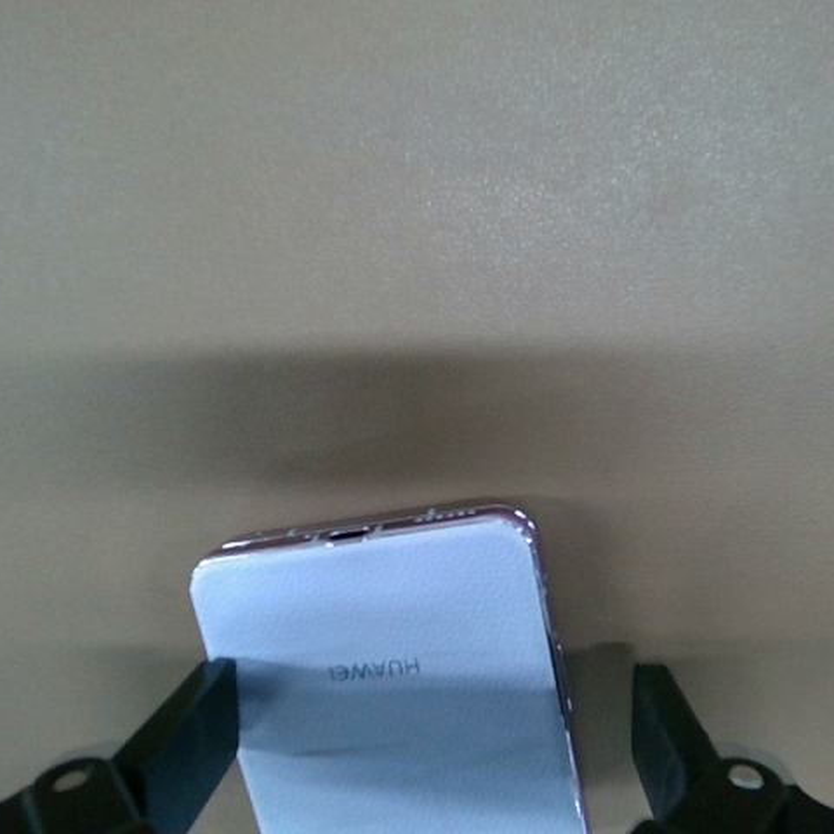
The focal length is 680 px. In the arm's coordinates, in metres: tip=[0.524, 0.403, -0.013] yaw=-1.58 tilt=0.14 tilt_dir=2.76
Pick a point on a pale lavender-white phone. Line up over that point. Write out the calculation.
Pale lavender-white phone: pixel (390, 642)
Where the gripper would land: (435, 679)
Error right in the picture: about -0.006 m
Error up in the picture: about 0.023 m
Picture right, in the arm's axes = (cos(yaw), sin(yaw)) = (cos(-1.58), sin(-1.58)) = (-0.009, -1.000)
Picture up, in the arm's axes = (-sin(yaw), cos(yaw)) = (1.000, -0.009)
Move = error right * picture right + error up * picture up = -0.006 * (-0.009, -1.000) + 0.023 * (1.000, -0.009) = (0.023, 0.006) m
New position = tip + move = (0.524, 0.403) + (0.023, 0.006) = (0.547, 0.409) m
Length of the move = sqrt(0.023^2 + 0.006^2) = 0.024 m
Lined up before moving (within 0.02 m)? 0.024 >= 0.02, so no
